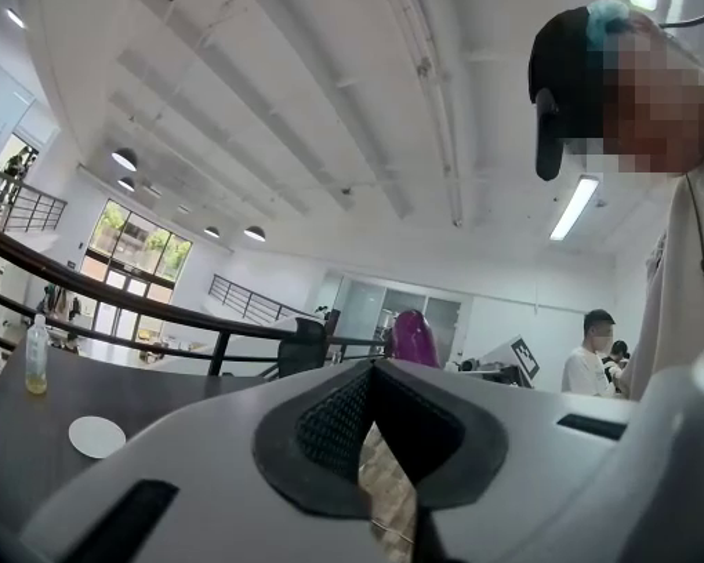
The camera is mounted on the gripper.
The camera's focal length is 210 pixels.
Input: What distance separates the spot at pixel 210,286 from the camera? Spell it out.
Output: Seven hundred forty-eight centimetres.
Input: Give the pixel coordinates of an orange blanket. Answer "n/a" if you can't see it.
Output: n/a
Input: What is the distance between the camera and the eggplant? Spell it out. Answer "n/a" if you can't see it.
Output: Twenty-one centimetres.
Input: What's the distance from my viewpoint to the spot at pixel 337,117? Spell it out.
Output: Two hundred twenty-eight centimetres.
